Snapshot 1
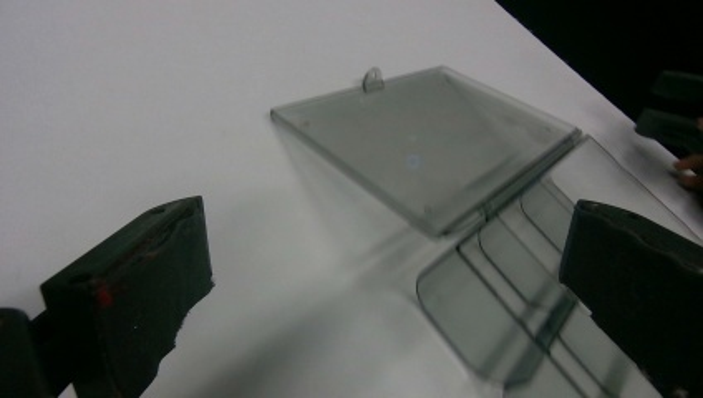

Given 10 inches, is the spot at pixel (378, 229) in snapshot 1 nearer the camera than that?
Yes.

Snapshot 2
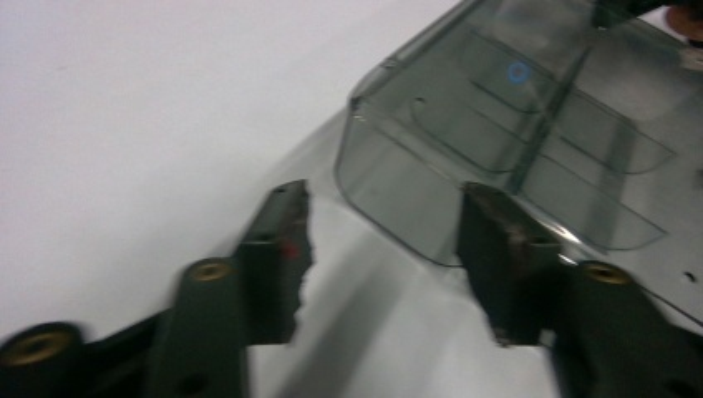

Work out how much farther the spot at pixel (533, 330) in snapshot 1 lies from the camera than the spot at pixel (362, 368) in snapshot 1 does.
About 1.6 inches.

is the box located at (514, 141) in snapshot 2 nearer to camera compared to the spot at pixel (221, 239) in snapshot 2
No.

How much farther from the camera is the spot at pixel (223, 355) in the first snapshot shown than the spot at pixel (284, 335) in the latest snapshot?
2.4 inches.

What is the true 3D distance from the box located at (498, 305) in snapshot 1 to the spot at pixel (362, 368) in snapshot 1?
About 3.4 inches.

